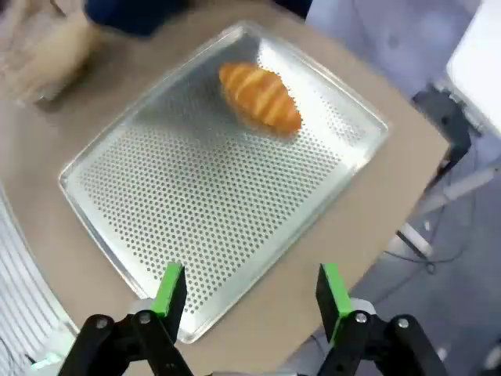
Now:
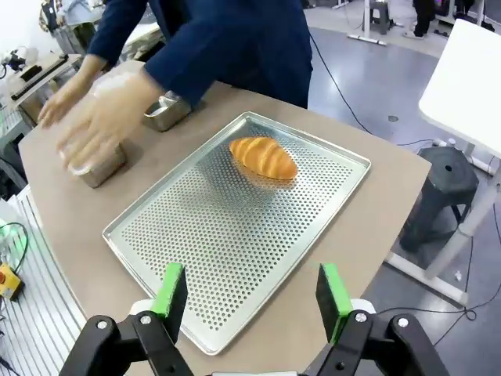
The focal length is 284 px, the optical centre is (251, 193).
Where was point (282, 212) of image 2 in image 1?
[277, 175]
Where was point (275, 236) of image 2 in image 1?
[265, 206]
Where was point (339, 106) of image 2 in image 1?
[337, 17]
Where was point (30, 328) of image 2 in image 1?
out of view
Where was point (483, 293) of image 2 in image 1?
[446, 250]
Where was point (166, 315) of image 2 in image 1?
on the gripper
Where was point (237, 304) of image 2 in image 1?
[215, 286]
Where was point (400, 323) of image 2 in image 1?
on the gripper
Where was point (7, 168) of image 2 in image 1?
out of view
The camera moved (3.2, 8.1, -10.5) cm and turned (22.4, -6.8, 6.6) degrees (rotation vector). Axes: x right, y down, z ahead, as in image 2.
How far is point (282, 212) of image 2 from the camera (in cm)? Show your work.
Match in image 1: (277, 175)
Lens distortion: small
Corrected for the turn = (277, 175) rotated by (-22.4, 6.8, -6.6) degrees = (319, 285)
Shift in y = 285 - 212 = 73 px
Pixels from centre = 285 - 193 = 92 px
Depth = (focal length * move down - pixels from centre * move ahead) / shift = (284 * 8.1 - 92 * (-10.5)) / 73 = (2300.4 - (-966)) / 73 = 3266.4 / 73 = 44.7 cm
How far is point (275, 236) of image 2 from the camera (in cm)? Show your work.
Match in image 1: (265, 206)
Lens distortion: small
Corrected for the turn = (265, 206) rotated by (-22.4, 6.8, -6.6) degrees = (311, 322)
Shift in y = 322 - 236 = 86 px
Pixels from centre = 322 - 193 = 129 px
Depth = (focal length * move down - pixels from centre * move ahead) / shift = (284 * 8.1 - 129 * (-10.5)) / 86 = (2300.4 - (-1354.5)) / 86 = 3654.9 / 86 = 42.5 cm
